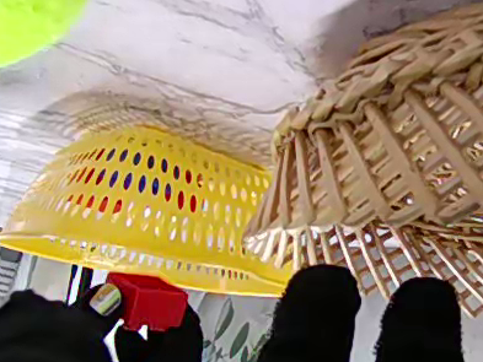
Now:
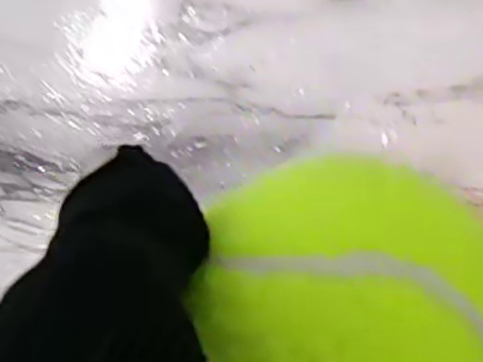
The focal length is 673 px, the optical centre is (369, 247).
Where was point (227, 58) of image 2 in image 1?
out of view
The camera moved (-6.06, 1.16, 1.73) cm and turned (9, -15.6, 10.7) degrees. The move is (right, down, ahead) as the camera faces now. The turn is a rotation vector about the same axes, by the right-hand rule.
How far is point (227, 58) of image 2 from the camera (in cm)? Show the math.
In image 1: out of view, so can't triangulate
Depth ≈ 20.7 cm
